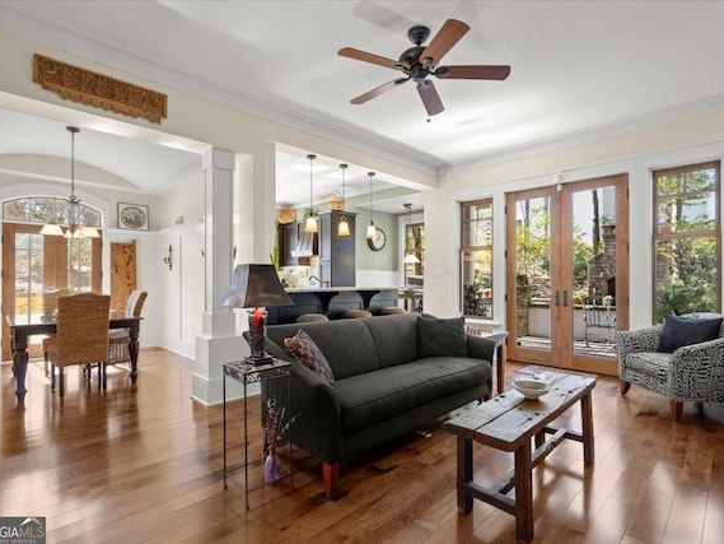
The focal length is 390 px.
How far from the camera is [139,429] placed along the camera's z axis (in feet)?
10.5

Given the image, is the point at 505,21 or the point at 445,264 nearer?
the point at 505,21

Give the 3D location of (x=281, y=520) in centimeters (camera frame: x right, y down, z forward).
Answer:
(-40, 125, 199)

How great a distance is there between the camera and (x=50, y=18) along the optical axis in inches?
111

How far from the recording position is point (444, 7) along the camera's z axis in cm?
268

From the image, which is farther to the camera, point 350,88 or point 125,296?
point 125,296

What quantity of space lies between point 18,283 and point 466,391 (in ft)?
21.8

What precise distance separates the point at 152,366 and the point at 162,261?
2.24 metres

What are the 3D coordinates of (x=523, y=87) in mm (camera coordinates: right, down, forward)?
(1580, -1800, 3791)

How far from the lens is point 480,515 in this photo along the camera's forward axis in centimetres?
201

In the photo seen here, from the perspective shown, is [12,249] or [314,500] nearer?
[314,500]

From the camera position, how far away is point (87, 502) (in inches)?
85.3

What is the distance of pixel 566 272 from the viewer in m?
5.09

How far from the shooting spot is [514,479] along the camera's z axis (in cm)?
194

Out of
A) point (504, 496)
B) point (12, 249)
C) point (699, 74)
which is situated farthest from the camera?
point (12, 249)

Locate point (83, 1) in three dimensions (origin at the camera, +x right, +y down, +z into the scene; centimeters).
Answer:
(-185, -180, 266)

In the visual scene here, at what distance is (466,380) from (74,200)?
5255 mm

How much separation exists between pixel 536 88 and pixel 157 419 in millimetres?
4647

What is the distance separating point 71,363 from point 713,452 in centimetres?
559

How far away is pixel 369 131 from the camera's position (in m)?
4.98

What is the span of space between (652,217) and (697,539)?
12.2ft

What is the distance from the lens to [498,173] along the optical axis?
579 centimetres

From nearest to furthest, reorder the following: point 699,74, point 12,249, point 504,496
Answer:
1. point 504,496
2. point 699,74
3. point 12,249
